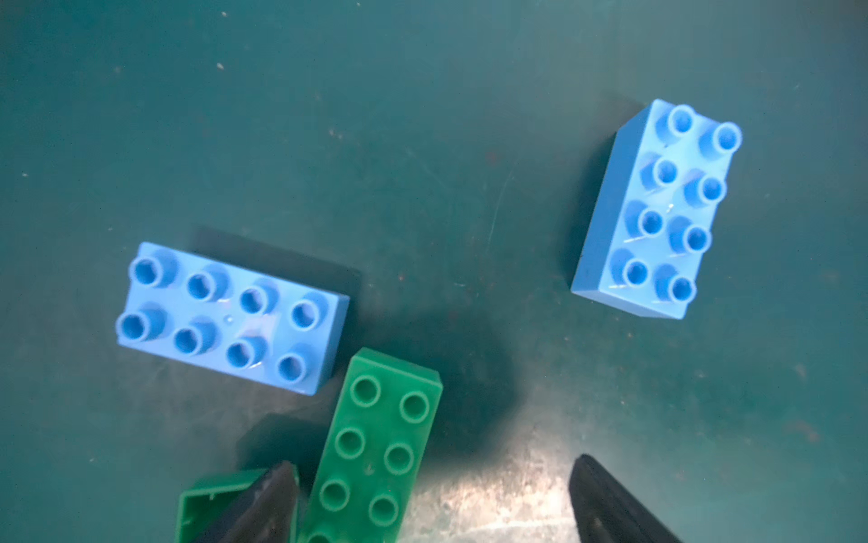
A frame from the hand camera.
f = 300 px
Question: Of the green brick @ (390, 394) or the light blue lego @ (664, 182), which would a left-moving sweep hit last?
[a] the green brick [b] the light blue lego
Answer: [a] the green brick

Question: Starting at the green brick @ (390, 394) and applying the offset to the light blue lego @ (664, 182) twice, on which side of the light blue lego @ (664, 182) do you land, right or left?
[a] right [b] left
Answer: [a] right

